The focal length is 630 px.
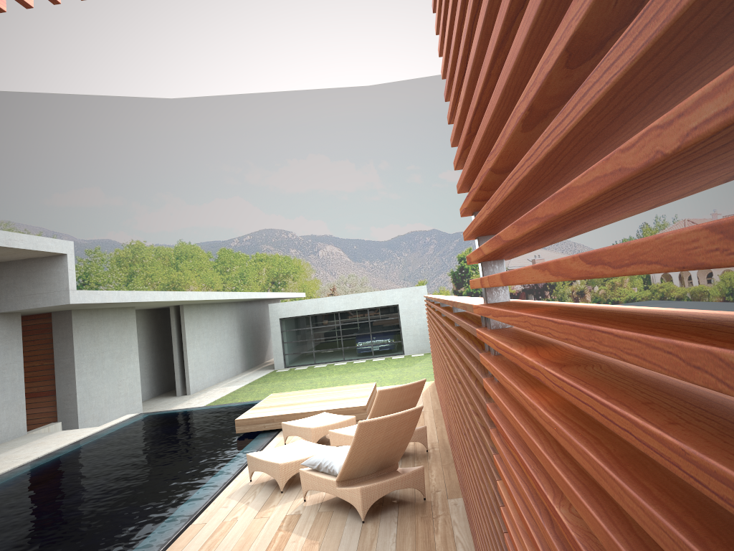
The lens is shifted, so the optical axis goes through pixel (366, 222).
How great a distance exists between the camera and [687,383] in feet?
2.53

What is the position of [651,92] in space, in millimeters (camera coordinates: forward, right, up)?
(612, 274, 125)

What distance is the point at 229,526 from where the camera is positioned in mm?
5493

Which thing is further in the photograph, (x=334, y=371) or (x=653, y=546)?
(x=334, y=371)

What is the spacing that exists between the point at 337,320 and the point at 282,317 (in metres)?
2.36

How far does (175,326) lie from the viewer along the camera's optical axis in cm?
2130

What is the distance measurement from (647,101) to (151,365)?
75.4 ft

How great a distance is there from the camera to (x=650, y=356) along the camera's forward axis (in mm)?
562

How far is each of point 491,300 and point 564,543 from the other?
3.28ft

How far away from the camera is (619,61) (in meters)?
0.55

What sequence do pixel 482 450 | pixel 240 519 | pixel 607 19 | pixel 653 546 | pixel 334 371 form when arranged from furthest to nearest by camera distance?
pixel 334 371, pixel 240 519, pixel 482 450, pixel 653 546, pixel 607 19

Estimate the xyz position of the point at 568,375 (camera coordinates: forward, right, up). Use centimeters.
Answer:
(94, 30, -23)

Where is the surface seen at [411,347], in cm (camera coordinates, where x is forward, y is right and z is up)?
(2648, 187, -523)

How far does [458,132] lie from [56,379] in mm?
14630

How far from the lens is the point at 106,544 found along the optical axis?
213 inches

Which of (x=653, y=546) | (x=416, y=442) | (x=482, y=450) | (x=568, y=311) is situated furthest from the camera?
(x=416, y=442)

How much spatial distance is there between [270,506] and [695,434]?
604cm

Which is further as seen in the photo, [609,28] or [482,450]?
[482,450]

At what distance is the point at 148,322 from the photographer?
71.7 feet

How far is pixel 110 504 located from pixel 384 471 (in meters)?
3.06

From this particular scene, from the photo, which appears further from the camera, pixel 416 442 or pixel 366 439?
pixel 416 442

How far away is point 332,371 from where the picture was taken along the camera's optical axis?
23.4 meters

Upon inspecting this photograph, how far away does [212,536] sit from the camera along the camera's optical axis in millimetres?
5294
